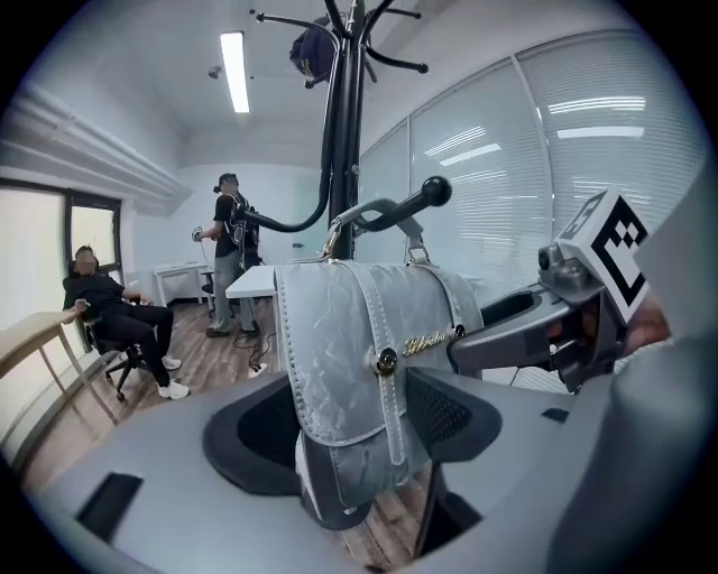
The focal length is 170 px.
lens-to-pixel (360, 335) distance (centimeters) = 8.4
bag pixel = (360, 358)
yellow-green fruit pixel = Not in the image.
